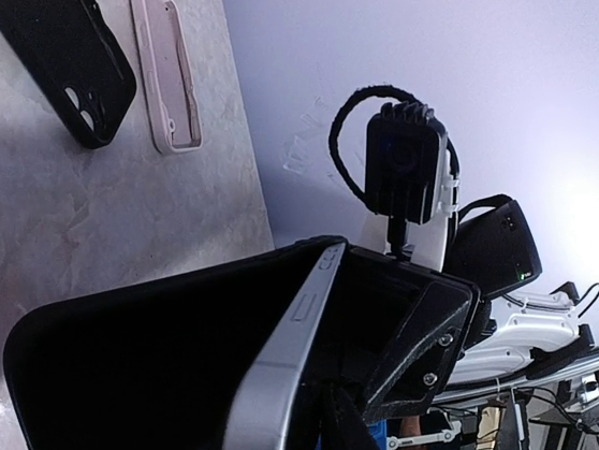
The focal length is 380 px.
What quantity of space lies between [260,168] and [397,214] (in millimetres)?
471

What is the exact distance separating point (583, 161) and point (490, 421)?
1.761 feet

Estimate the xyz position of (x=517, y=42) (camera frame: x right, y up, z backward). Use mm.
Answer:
(364, 297, -504)

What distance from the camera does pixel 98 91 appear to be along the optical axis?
7.84 inches

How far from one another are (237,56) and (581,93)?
59.6cm

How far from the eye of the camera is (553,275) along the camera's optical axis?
592 mm

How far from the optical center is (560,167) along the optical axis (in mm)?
541

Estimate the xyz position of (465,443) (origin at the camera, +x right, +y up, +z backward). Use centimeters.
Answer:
(35.6, -46.3, -66.4)

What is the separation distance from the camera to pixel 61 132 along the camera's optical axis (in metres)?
0.173

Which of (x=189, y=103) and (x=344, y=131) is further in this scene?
(x=344, y=131)

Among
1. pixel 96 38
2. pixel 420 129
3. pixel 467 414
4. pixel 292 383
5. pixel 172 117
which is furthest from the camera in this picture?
pixel 467 414

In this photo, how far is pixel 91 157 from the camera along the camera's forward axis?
197mm

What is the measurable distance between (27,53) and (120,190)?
106 mm

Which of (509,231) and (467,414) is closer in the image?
(509,231)

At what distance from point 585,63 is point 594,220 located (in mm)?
280

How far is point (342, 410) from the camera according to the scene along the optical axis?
3.17 inches

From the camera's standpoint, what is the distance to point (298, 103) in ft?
1.929

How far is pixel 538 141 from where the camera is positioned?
21.21 inches

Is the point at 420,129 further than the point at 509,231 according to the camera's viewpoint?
No

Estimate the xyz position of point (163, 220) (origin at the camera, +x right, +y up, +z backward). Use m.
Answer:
(-0.101, 0.003, -0.270)

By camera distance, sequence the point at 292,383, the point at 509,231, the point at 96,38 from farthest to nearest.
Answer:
the point at 509,231 > the point at 96,38 > the point at 292,383

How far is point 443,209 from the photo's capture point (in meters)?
0.186

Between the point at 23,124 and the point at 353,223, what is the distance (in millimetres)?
531
